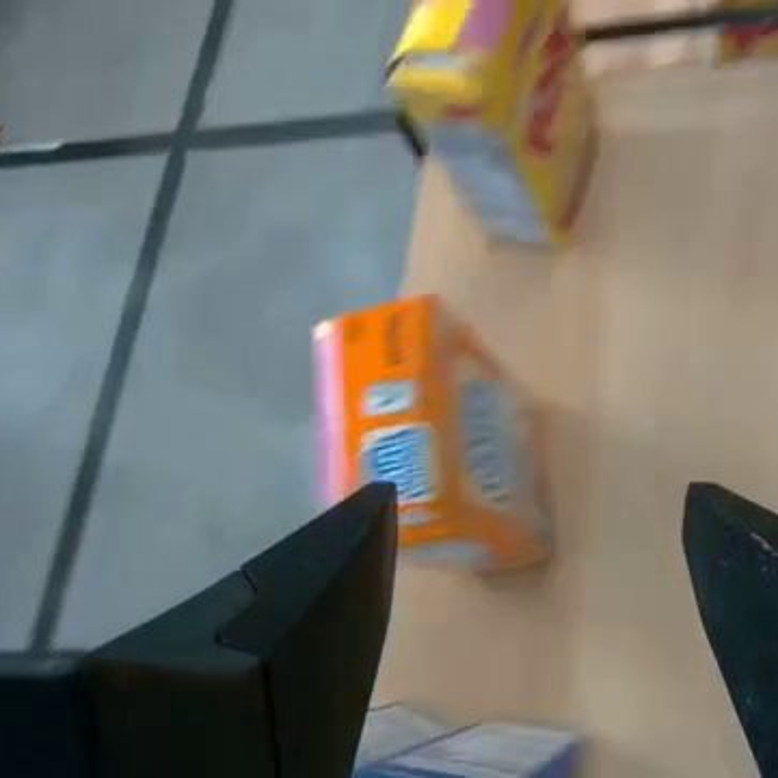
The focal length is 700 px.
jaw tip to the yellow cereal box at (x=485, y=76) distance (centimetres): 17.3
